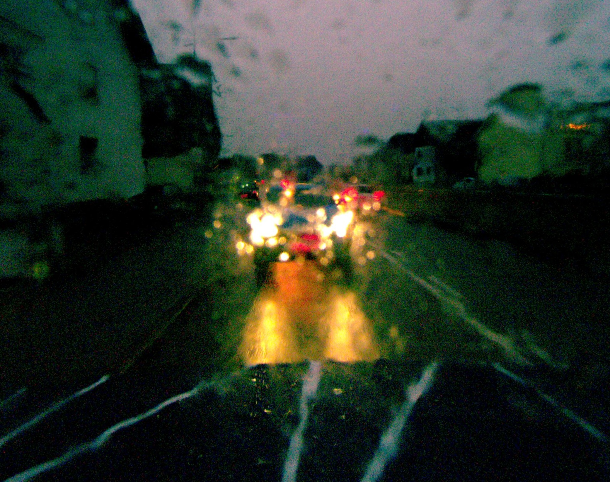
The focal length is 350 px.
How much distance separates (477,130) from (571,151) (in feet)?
35.2

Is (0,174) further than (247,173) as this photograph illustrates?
No

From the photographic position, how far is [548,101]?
32345mm

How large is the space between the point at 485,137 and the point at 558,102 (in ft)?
28.9

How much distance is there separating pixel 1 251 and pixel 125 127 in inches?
493

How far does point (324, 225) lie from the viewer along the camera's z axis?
6.56 m

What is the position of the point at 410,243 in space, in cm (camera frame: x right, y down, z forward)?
(284, 4, 933)

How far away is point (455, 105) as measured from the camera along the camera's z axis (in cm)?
5075

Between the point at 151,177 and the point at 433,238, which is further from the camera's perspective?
the point at 151,177

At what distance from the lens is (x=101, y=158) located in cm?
1388

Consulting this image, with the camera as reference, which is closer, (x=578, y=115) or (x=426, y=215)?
(x=426, y=215)

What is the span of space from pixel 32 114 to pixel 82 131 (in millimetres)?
4607

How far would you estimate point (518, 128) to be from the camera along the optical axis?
33.3 metres

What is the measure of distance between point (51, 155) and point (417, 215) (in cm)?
1348

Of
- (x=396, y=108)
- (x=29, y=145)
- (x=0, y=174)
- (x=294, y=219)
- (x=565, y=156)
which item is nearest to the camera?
(x=294, y=219)

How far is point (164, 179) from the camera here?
82.9 feet

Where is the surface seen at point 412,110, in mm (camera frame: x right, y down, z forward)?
(16999, -20287, 51993)

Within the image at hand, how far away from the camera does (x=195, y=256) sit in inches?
329

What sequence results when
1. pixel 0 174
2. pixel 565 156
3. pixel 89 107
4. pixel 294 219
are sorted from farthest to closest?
1. pixel 565 156
2. pixel 89 107
3. pixel 0 174
4. pixel 294 219

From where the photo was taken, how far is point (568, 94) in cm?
3012

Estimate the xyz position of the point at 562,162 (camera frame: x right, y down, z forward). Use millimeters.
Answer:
(23287, -6993, 30117)

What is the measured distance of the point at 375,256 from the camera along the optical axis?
7.86 meters

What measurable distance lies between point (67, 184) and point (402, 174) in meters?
58.8
